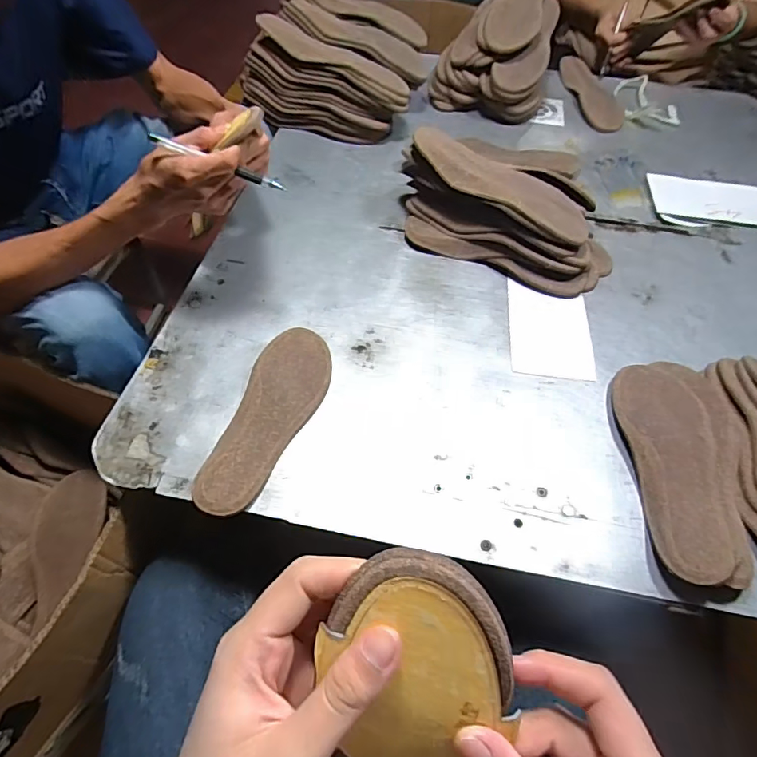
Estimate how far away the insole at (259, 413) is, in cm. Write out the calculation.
Edges: (314, 331), (217, 516)
Actual size ≈ 22.7 cm
Apparent size = √((314 - 217)² + (516 - 331)²) = 209 px
Focal length ≈ 490 px
Depth = focal length × actual size / apparent size = 490 × 22.7 / 209 = 53.2 cm
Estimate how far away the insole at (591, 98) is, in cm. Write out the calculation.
Edges: (560, 59), (617, 131)
Actual size ≈ 17.5 cm
Apparent size = √((617 - 560)² + (131 - 59)²) = 92 px
Depth = focal length × actual size / apparent size = 490 × 17.5 / 92 = 93.2 cm
